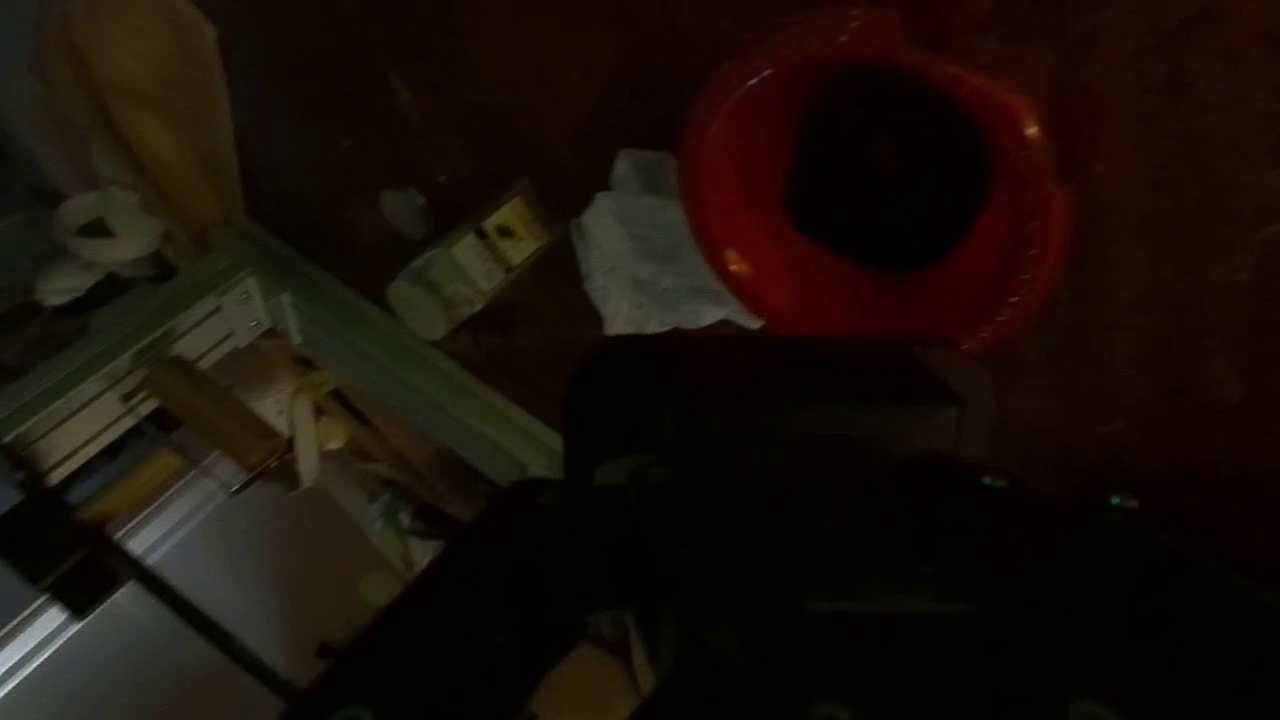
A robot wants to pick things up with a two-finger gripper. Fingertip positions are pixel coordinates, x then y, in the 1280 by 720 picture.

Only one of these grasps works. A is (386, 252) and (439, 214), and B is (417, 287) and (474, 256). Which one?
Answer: B

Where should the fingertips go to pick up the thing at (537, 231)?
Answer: [[418, 232], [487, 318]]

